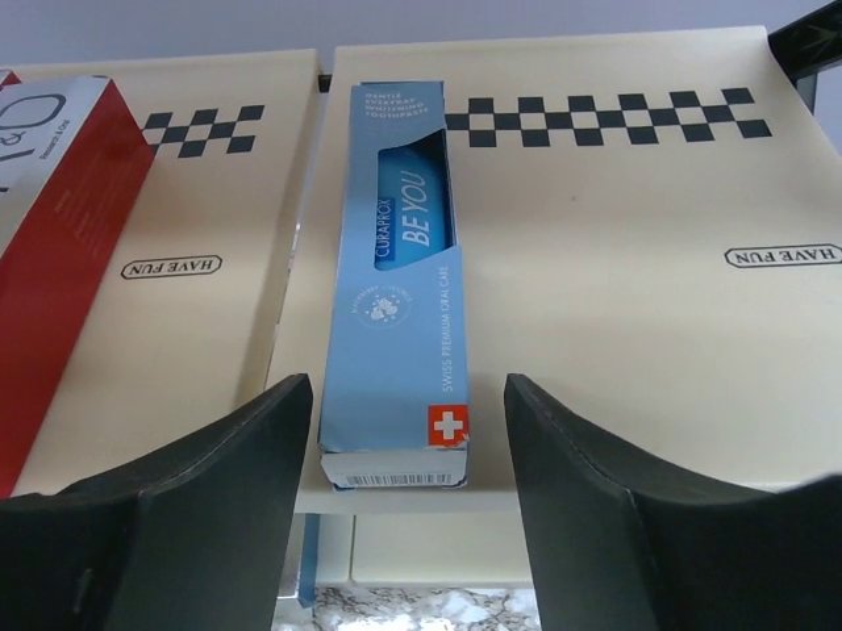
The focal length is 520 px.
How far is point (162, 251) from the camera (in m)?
0.21
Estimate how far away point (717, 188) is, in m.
0.21
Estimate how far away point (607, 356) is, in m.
0.17
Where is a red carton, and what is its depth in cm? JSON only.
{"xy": [74, 150], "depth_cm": 19.0}
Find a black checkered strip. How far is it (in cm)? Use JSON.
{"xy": [720, 112], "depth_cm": 23.9}
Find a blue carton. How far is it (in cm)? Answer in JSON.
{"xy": [392, 430], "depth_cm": 12.4}
